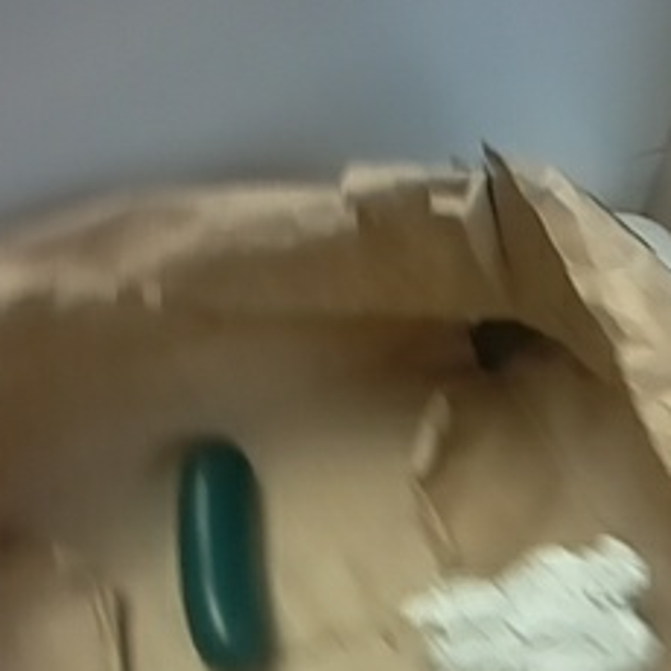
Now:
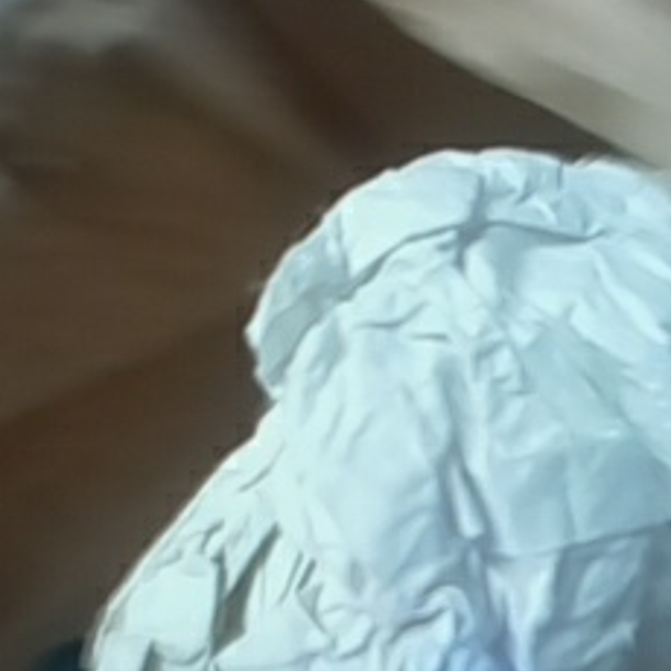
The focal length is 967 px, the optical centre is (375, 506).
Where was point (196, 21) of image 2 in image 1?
[475, 211]
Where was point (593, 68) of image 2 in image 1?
[610, 306]
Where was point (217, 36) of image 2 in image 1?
[479, 218]
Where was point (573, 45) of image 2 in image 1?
[607, 294]
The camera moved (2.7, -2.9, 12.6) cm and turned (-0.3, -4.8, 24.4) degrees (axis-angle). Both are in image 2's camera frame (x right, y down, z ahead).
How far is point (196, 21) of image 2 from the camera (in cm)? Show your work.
Match in image 1: (475, 211)
Lens distortion: too large to triangulate
Depth ≈ 8.8 cm
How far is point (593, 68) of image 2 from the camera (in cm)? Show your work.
Match in image 1: (610, 306)
Lens distortion: too large to triangulate
Depth ≈ 7.8 cm
